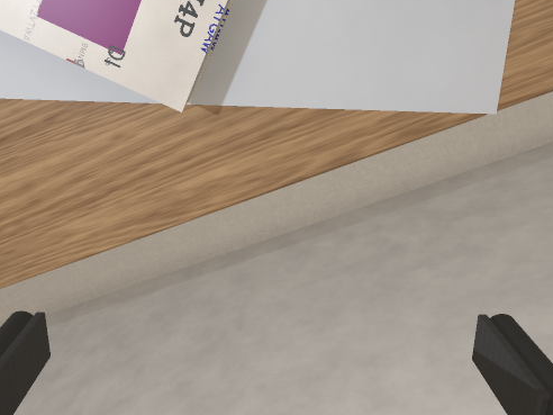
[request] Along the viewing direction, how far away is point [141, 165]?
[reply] 37.2 centimetres, roughly.
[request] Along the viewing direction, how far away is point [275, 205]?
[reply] 117.1 centimetres, roughly.
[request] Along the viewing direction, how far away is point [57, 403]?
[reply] 86.2 centimetres, roughly.
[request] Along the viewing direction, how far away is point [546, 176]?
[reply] 98.3 centimetres, roughly.
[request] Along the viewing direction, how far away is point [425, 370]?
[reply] 62.9 centimetres, roughly.
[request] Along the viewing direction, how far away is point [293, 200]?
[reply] 116.7 centimetres, roughly.
